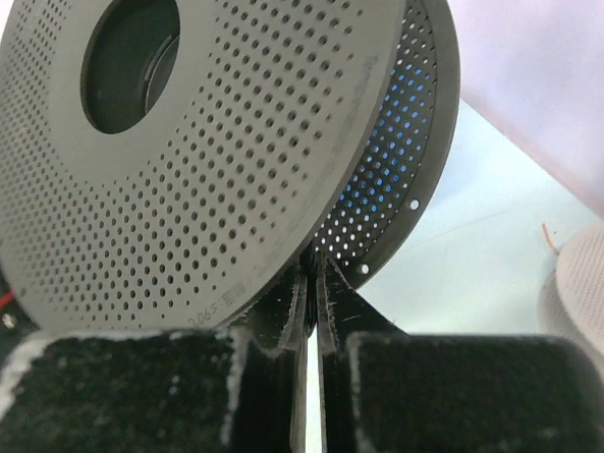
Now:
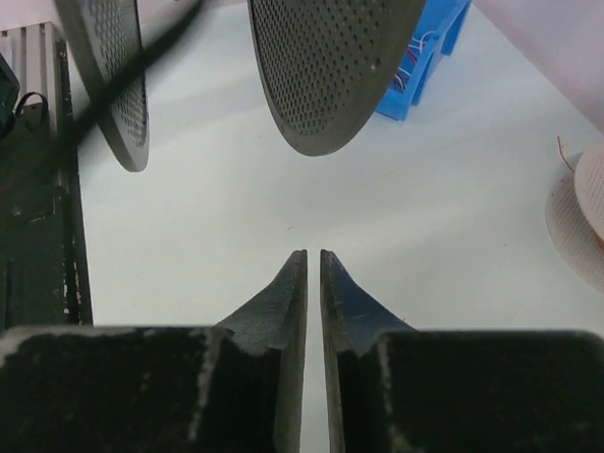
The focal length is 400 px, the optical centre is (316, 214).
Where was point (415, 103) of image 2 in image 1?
hidden
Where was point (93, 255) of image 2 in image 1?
hidden
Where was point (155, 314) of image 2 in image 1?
hidden
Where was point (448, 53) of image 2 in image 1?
hidden
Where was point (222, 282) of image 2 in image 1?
hidden
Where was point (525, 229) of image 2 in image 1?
[513, 328]
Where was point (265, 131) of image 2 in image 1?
hidden
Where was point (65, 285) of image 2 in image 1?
hidden
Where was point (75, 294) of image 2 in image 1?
hidden
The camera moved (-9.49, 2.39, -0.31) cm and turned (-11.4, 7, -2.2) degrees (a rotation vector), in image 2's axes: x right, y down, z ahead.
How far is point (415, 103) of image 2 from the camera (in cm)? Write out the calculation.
Match in image 1: hidden, so can't triangulate
Depth by eye ~ 58.1 cm
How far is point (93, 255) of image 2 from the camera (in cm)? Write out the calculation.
Match in image 1: hidden, so can't triangulate
Depth by eye ~ 46.0 cm
